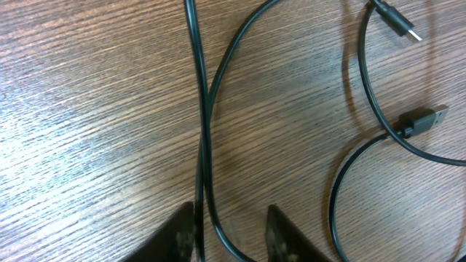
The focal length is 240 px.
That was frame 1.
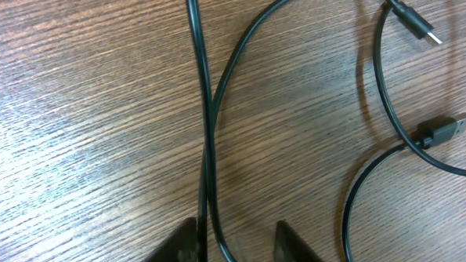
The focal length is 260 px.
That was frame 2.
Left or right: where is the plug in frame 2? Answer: right
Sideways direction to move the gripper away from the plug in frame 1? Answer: left
